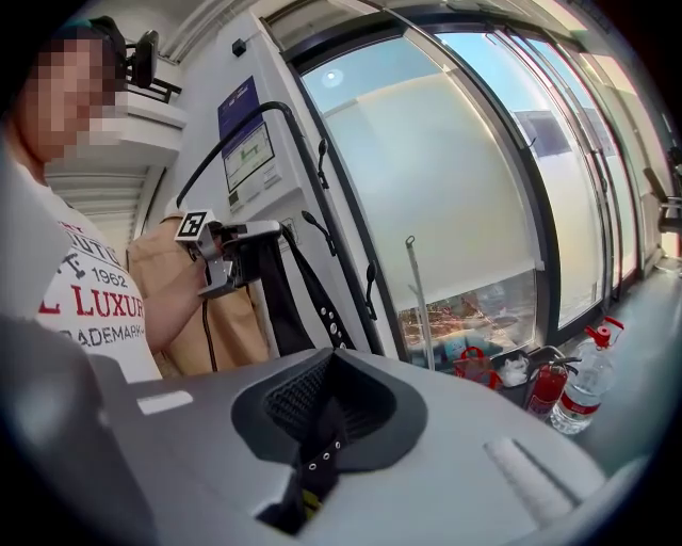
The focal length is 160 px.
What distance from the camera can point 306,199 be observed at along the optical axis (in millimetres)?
537

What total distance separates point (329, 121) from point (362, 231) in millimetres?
762

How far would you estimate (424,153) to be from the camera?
26.42 inches

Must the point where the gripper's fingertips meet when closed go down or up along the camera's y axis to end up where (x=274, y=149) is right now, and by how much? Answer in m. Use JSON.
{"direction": "up", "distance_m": 0.534}

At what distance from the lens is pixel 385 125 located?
69.9 centimetres

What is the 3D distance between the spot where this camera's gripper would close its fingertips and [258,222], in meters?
0.26

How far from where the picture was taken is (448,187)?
0.67 metres

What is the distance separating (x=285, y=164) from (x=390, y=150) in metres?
0.57

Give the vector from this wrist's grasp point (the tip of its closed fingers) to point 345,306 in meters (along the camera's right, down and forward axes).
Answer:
(0.029, 0.075, 0.458)

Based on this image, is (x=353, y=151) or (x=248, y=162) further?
(x=353, y=151)

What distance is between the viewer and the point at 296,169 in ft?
1.70

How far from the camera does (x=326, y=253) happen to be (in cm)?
55.0

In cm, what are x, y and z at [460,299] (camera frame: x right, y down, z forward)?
(77.8, 18.2, 88.4)

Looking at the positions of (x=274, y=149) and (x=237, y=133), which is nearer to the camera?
(x=237, y=133)

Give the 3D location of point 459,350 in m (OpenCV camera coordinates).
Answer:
(0.868, 0.576, 0.936)

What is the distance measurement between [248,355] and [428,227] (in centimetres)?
103.7

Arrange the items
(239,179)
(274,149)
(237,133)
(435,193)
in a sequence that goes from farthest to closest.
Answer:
(435,193), (239,179), (274,149), (237,133)

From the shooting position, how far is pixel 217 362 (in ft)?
1.62

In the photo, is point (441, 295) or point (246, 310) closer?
point (246, 310)

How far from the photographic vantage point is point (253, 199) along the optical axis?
594 mm

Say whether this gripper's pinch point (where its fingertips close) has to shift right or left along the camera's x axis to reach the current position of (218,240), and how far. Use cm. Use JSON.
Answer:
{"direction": "left", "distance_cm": 20.2}

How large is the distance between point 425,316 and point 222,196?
3.510 feet

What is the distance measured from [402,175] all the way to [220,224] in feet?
2.75

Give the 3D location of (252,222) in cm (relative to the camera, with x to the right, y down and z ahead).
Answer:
(-15.6, -8.6, 25.9)

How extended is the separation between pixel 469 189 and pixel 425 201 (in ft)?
0.81

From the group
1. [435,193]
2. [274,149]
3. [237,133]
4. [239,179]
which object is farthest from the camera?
[435,193]

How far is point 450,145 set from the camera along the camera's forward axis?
61.6 cm
